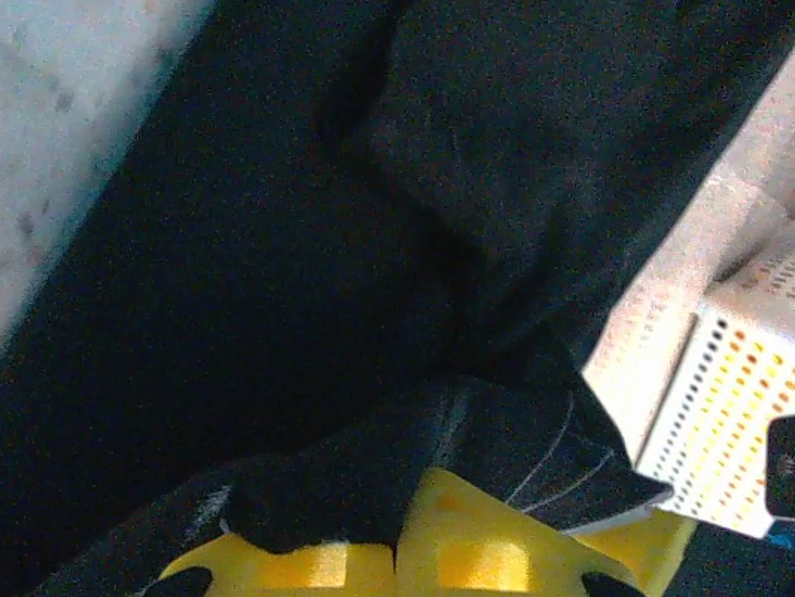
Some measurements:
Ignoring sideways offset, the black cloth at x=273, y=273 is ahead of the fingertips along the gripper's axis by 0.056 meters.
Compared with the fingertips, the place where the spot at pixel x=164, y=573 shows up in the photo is lower.
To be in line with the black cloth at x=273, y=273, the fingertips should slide 0.029 meters to the left.
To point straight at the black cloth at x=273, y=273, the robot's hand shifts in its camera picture up.
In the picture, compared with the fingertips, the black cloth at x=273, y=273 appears higher.
